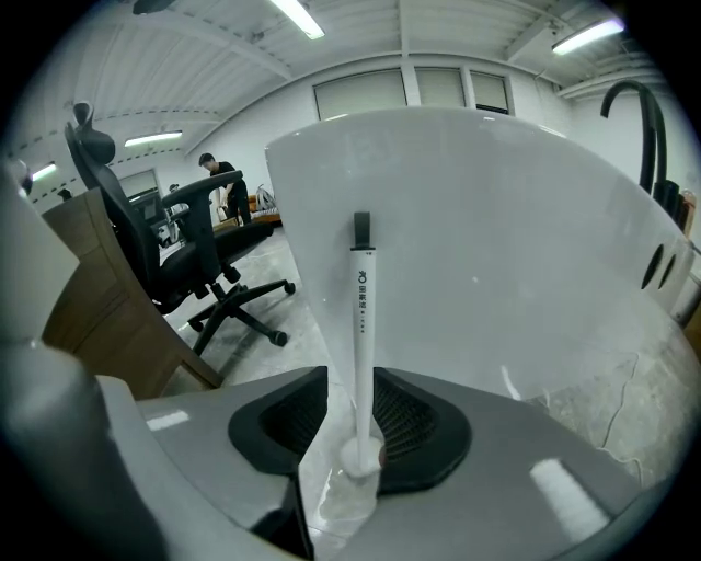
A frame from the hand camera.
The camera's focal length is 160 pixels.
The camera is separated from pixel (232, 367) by 529 millimetres.
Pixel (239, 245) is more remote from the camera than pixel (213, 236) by 91 millimetres.
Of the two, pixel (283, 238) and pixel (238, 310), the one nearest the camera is pixel (238, 310).
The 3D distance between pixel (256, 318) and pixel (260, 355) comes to 254 millimetres.
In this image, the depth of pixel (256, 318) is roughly 769 millimetres.
